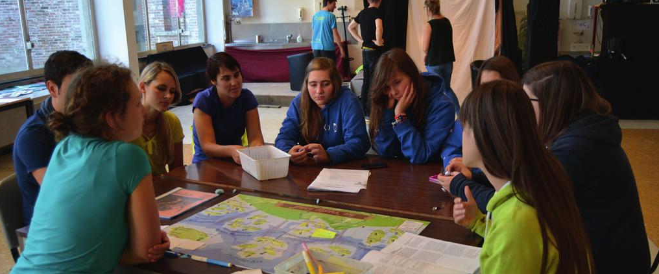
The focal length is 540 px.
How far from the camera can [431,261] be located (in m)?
1.47

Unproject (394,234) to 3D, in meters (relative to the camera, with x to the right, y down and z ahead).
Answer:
(0.20, 0.30, 1.67)

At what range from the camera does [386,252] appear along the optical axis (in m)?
1.53

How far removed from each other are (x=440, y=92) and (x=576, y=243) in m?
1.57

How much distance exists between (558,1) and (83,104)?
202 inches

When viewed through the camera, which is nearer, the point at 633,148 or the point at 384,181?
the point at 384,181

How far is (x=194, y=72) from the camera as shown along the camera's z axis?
28.4ft

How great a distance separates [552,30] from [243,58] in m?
5.80

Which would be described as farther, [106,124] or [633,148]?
[633,148]

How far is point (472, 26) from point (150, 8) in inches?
189

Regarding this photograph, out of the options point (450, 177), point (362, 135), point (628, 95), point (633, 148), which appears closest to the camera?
point (450, 177)

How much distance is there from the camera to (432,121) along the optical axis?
8.55 feet

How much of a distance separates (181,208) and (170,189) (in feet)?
0.90

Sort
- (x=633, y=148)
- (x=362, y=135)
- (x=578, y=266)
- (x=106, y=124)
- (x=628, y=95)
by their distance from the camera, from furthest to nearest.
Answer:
(x=628, y=95), (x=633, y=148), (x=362, y=135), (x=106, y=124), (x=578, y=266)

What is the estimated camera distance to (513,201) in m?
1.20

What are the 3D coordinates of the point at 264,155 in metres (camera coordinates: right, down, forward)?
(-0.30, 0.09, 2.50)

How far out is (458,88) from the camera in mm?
6799

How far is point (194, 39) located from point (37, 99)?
487 centimetres

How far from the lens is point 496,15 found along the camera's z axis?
655 cm

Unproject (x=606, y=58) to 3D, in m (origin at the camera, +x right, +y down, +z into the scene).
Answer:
(3.30, -0.94, 6.45)

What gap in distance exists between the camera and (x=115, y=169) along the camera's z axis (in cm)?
138

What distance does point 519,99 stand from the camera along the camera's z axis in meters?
1.20

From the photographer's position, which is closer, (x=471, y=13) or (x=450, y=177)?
(x=450, y=177)
